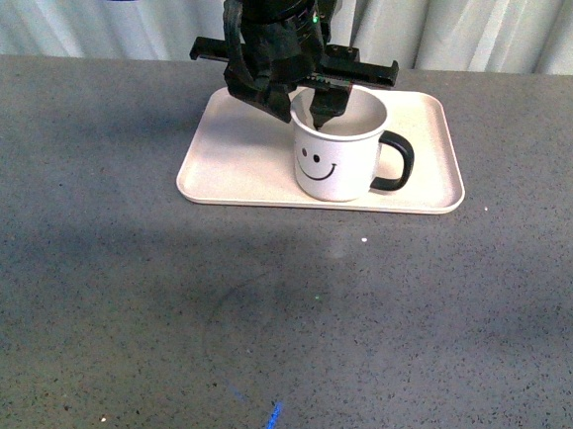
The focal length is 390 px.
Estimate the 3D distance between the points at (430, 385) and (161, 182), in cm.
34.3
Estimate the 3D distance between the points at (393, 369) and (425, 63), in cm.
49.7
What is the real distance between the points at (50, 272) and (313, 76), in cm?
29.9
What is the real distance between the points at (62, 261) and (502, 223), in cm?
43.9
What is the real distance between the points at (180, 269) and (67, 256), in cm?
11.1
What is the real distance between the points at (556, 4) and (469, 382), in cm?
57.5
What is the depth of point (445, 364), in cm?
31.0
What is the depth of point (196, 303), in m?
0.340
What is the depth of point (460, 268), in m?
0.367
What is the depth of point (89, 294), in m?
0.346
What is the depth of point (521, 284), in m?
0.359
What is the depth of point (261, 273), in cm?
36.2
